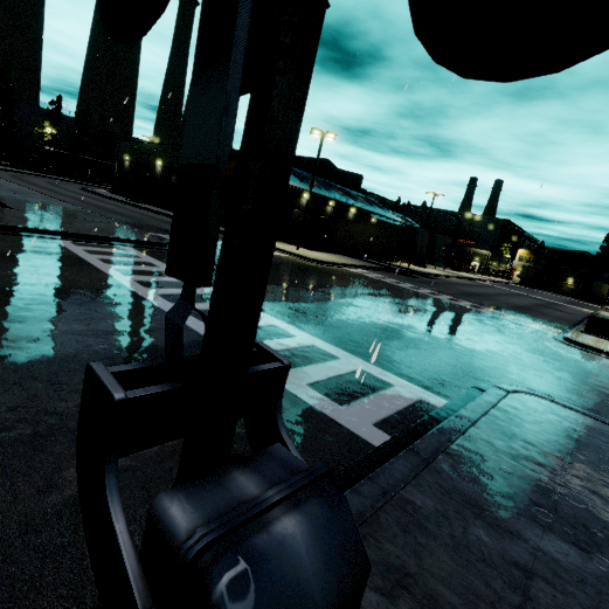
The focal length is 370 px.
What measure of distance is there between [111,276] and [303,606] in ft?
37.8

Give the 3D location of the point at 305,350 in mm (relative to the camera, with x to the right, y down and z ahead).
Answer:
(39, 1009, 8611)

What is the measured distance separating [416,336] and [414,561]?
956 cm

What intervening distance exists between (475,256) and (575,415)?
75.1m

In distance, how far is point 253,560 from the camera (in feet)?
3.37

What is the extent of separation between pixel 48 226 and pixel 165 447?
1486 centimetres

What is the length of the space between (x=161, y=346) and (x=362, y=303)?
10.3m

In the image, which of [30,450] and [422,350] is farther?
[422,350]

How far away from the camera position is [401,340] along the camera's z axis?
37.2ft

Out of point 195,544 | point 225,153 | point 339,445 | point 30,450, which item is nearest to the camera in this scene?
point 195,544

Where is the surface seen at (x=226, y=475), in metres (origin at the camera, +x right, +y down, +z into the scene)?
(-0.26, 0.57, 1.31)

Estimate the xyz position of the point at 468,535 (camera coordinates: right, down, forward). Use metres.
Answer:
(1.58, 2.21, 3.72)

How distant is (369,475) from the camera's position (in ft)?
14.0

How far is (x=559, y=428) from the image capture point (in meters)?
6.81

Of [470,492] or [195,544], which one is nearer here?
[195,544]

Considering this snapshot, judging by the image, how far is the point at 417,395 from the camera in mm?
7506

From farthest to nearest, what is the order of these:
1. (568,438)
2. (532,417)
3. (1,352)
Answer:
(532,417) → (568,438) → (1,352)

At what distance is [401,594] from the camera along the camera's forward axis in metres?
2.98

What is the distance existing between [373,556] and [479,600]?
853 mm

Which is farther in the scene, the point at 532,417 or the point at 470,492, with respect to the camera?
the point at 532,417

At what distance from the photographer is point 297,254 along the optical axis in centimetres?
2838

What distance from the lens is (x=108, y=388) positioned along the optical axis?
1.13m

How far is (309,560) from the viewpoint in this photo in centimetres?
113
